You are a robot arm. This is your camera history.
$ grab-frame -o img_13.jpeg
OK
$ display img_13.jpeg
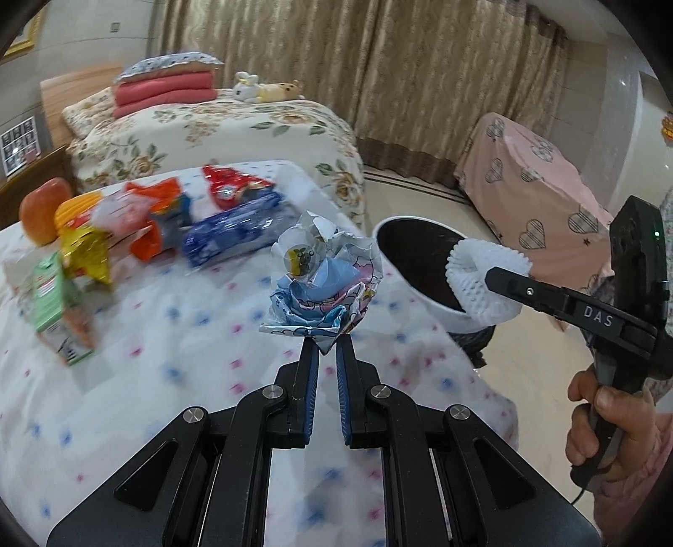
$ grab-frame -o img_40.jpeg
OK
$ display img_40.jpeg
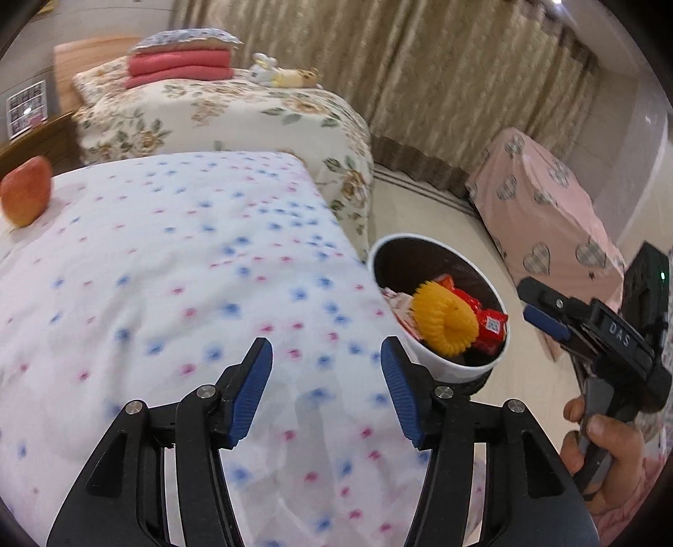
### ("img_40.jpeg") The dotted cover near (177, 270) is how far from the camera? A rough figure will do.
0.18m

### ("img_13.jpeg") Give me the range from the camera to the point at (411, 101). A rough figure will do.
1.58m

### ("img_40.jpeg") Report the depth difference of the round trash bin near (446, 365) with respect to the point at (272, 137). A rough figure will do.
-0.58m

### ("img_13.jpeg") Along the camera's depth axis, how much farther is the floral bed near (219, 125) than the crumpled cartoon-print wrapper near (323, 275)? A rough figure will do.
0.68m

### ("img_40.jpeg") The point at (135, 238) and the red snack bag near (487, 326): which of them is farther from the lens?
the red snack bag near (487, 326)

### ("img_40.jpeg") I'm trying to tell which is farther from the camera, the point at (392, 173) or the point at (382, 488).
the point at (392, 173)

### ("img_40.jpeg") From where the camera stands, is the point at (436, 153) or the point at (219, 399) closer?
the point at (219, 399)

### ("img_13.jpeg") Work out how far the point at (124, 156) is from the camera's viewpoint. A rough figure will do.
0.80m

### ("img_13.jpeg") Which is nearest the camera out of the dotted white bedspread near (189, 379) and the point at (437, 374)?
the dotted white bedspread near (189, 379)

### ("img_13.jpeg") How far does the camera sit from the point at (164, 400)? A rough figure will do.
0.12m

